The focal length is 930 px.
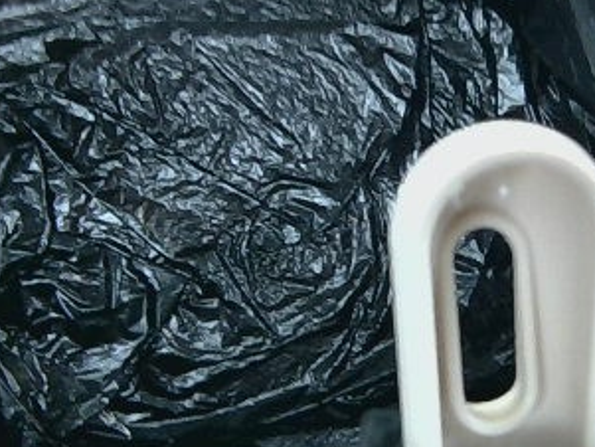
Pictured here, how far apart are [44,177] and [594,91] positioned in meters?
0.231

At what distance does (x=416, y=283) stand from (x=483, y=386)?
11.07 inches

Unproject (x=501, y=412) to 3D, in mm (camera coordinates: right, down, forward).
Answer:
(33, 31, 147)

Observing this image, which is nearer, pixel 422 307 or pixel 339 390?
pixel 422 307

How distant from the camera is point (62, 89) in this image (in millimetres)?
410

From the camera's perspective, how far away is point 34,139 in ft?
1.350

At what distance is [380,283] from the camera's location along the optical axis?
0.402 meters

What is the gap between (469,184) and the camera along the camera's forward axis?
130 mm

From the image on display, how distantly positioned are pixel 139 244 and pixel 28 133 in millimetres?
65

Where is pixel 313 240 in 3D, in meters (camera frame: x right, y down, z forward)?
(0.007, 0.007, 0.404)

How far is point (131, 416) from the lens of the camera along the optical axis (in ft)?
1.349

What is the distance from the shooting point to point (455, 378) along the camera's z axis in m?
0.143

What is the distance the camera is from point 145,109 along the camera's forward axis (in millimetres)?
408

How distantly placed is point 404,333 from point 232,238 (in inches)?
10.89

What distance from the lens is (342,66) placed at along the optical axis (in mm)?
403

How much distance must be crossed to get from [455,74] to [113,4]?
0.148 meters

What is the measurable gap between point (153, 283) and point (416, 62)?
14.8 centimetres

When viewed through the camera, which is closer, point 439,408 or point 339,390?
point 439,408

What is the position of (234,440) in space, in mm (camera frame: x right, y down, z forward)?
(-27, 94, 407)

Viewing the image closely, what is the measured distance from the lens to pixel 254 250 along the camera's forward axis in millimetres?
405

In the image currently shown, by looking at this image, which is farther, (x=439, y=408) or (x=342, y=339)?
(x=342, y=339)
